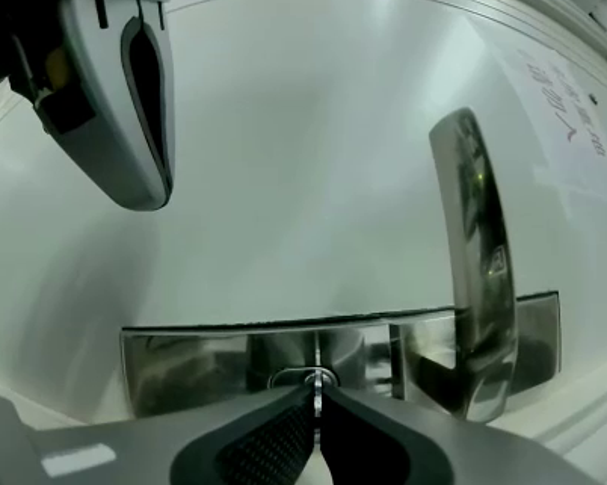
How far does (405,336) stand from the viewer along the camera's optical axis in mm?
110

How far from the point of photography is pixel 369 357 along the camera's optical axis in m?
0.110

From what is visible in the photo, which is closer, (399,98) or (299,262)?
(299,262)

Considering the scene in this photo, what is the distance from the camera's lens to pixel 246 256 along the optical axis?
144mm

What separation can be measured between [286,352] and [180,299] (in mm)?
79

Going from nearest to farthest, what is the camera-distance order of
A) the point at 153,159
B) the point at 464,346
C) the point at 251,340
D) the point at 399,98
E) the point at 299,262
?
the point at 464,346 → the point at 153,159 → the point at 251,340 → the point at 299,262 → the point at 399,98

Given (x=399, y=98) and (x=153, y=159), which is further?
(x=399, y=98)

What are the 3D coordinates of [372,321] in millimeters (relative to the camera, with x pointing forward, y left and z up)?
(125, -41, -46)

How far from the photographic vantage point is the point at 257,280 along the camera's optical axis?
140 millimetres

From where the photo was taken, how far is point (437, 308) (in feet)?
0.417

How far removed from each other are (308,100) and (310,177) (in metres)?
0.074

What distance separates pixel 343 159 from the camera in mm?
158

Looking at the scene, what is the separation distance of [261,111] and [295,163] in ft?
0.195

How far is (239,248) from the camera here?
146 mm

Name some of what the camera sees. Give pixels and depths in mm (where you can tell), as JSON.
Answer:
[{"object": "thin metal key", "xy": [317, 389]}, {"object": "lever handle", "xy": [476, 269], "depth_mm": 71}, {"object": "steel lock plate", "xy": [180, 361], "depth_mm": 119}]

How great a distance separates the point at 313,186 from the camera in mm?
154

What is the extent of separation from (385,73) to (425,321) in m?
0.212

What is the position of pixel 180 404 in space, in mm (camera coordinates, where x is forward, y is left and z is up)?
(112, 79, -96)
